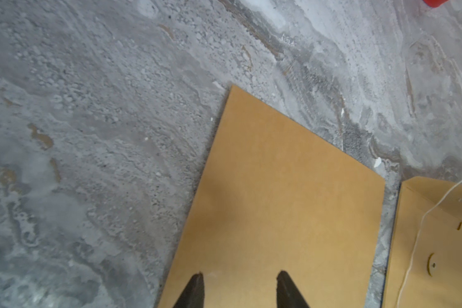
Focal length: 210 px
Whether the paper at column 287, row 203 is to the gripper's right. -> yes
Please estimate how far the paper at column 287, row 203 lies ahead of the gripper tips along its pointing axis. -> 5.7 centimetres more.
